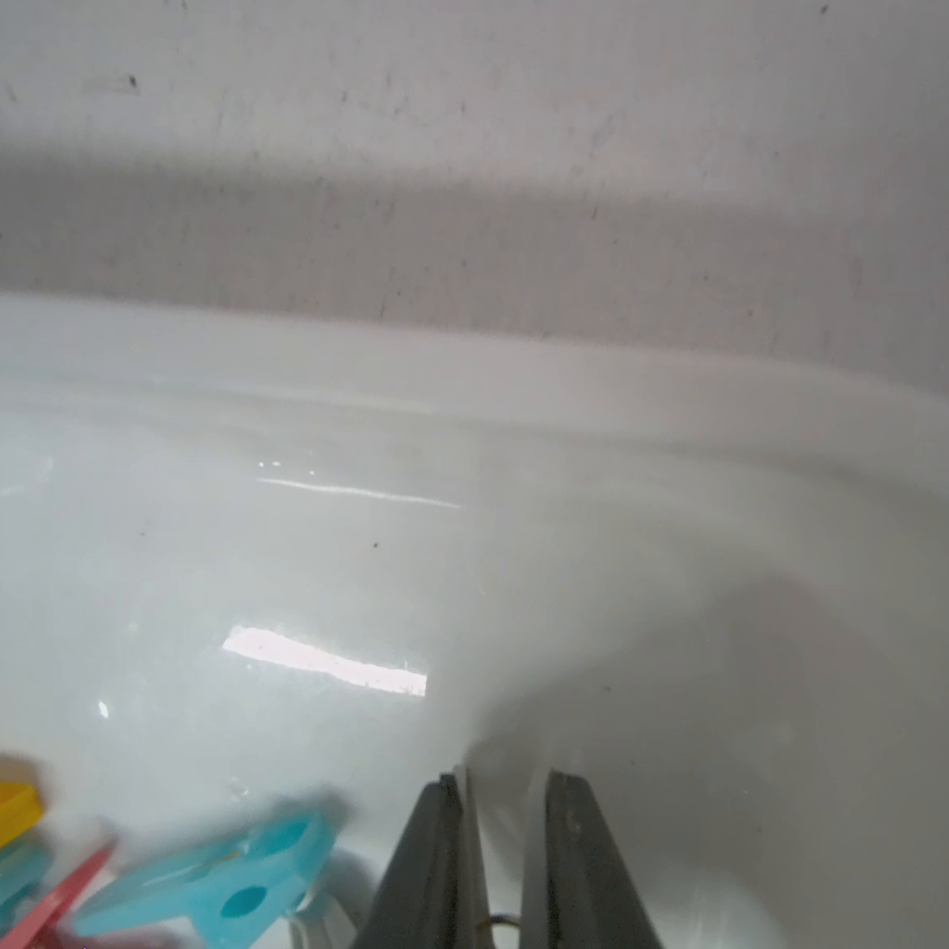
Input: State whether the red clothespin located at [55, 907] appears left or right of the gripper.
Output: left
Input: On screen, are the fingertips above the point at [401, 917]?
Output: yes
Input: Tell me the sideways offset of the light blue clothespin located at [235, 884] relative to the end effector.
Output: left by 4.9 cm
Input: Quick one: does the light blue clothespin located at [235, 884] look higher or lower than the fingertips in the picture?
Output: lower
